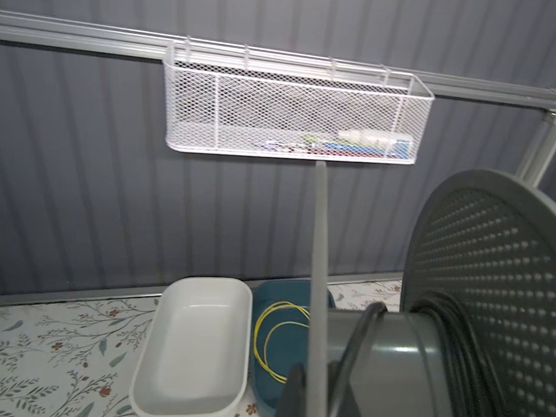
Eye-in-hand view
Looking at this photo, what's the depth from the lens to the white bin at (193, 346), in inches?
approximately 25.2 inches
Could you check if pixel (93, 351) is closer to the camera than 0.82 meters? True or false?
true
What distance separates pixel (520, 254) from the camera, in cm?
approximately 9.8 centimeters
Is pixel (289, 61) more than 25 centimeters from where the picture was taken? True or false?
true
